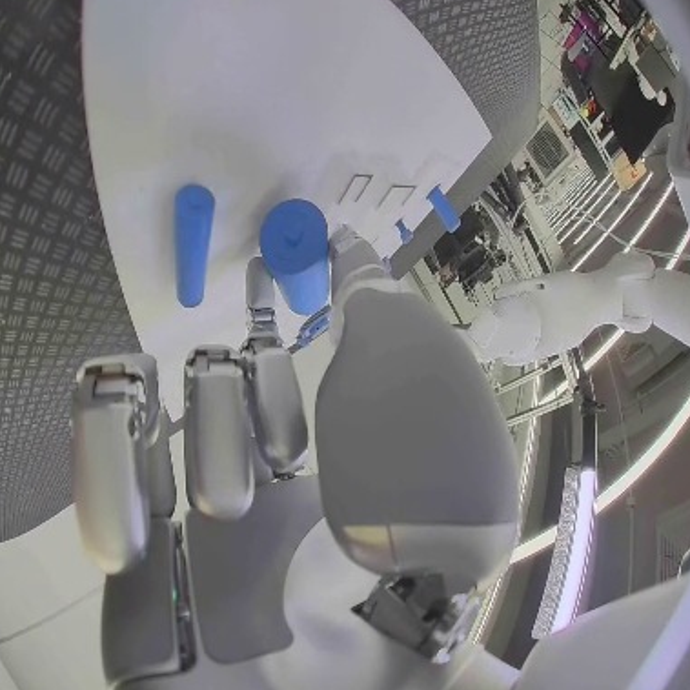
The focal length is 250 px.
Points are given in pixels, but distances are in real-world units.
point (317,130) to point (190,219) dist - 6.4 cm
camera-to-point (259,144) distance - 7.9 cm
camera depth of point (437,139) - 17.0 cm
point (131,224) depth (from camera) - 6.2 cm
